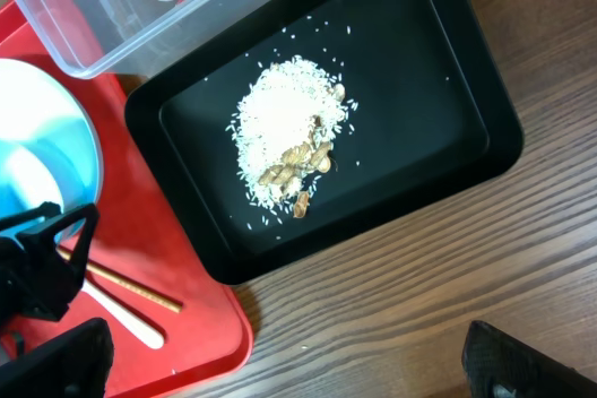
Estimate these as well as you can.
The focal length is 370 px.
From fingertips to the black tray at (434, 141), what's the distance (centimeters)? 25.1cm from the fingertips.
